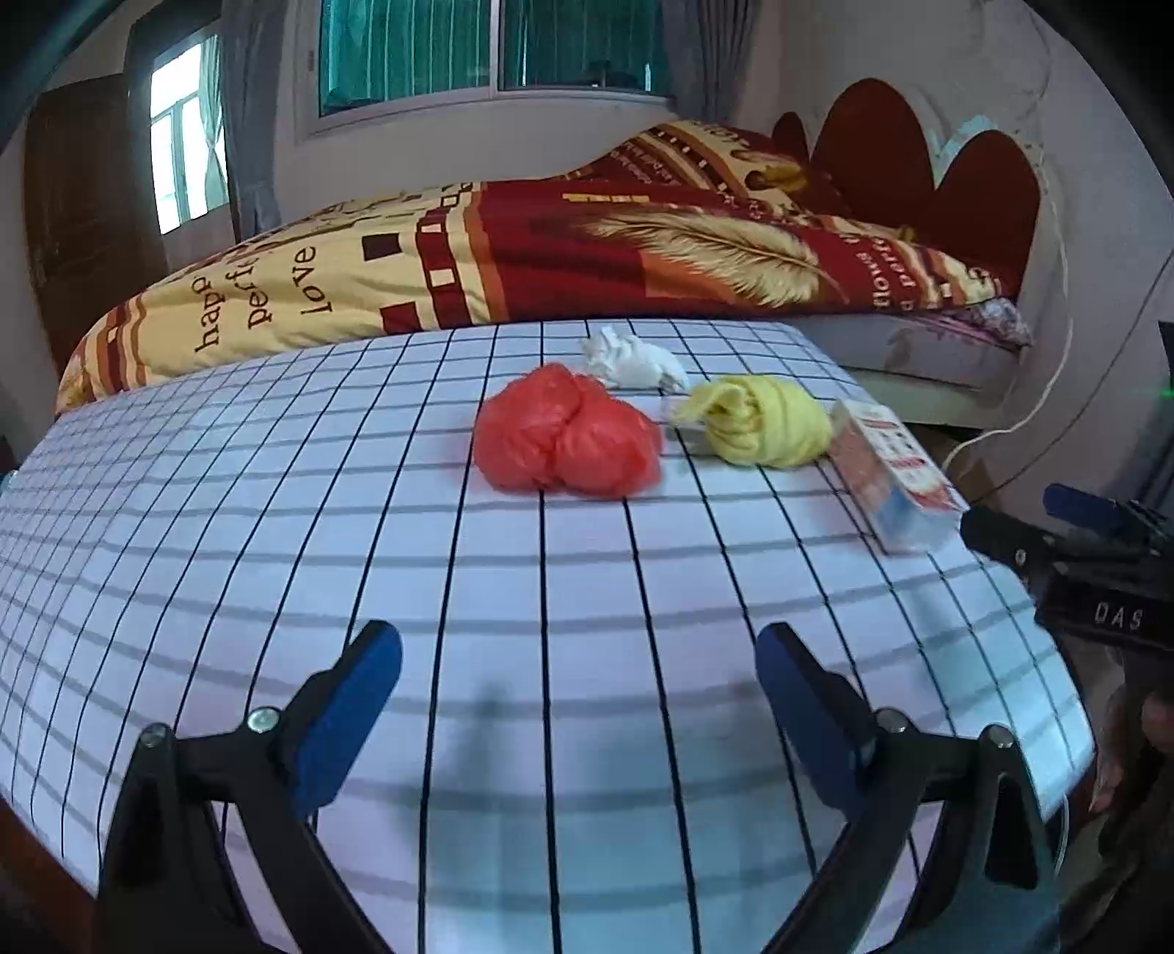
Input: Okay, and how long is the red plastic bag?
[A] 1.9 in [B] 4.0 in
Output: [B] 4.0 in
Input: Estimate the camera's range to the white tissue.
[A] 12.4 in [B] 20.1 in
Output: [A] 12.4 in
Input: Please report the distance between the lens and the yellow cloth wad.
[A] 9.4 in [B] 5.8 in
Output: [A] 9.4 in
